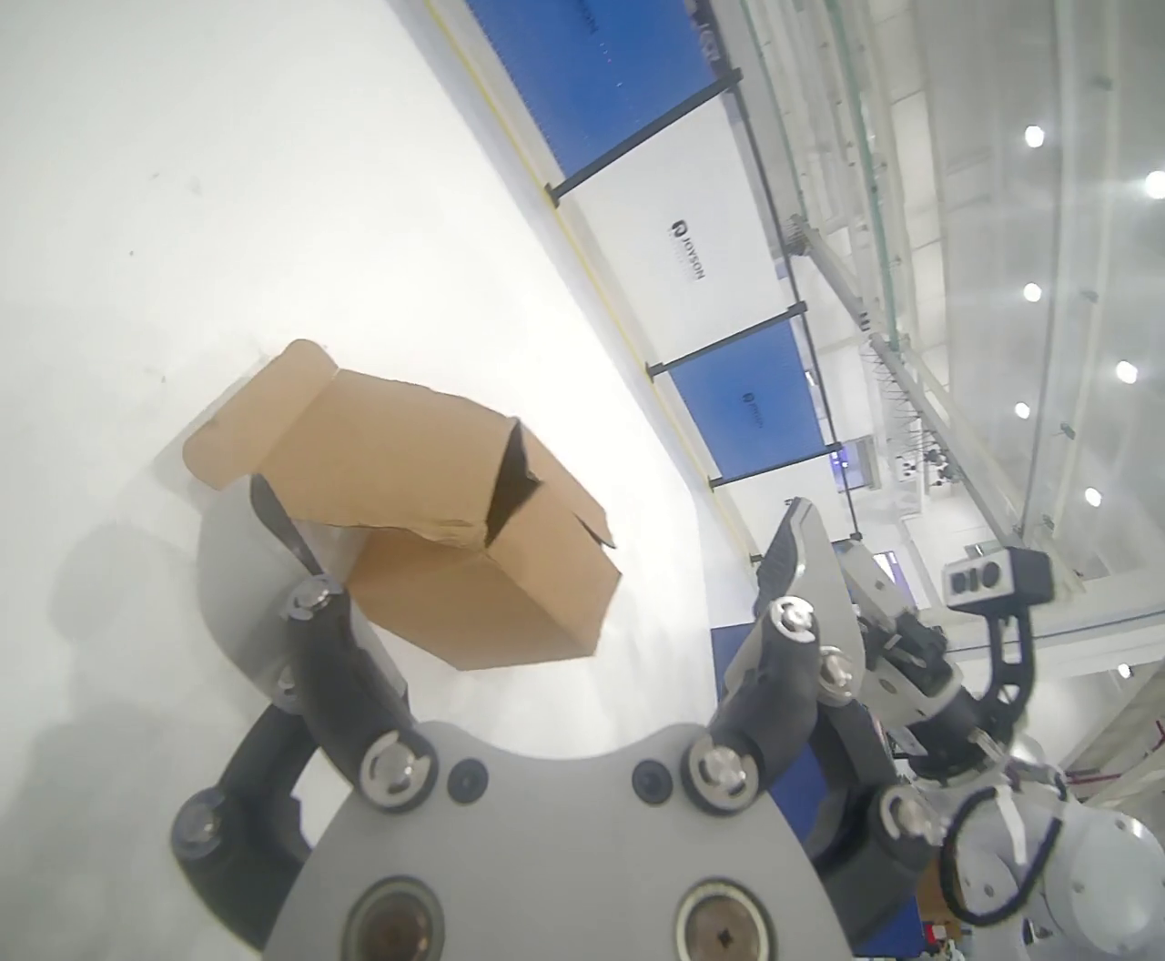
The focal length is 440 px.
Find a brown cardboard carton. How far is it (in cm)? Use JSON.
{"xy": [483, 561], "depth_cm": 15.0}
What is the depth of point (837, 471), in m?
3.84
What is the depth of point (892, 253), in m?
4.73
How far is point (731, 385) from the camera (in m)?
3.34
